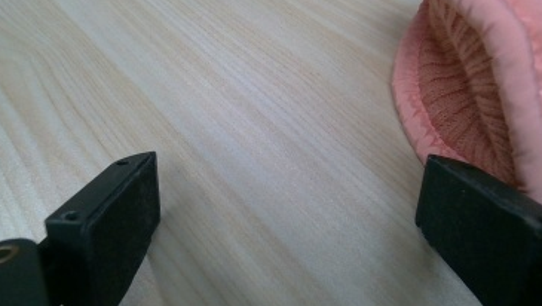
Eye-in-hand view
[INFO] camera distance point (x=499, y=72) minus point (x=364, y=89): -5.0 centimetres
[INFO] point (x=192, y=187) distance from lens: 10.6 centimetres
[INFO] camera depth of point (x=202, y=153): 11.2 centimetres
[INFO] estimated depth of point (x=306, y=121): 12.0 centimetres
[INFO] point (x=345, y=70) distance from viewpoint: 13.1 centimetres
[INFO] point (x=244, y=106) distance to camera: 12.2 centimetres
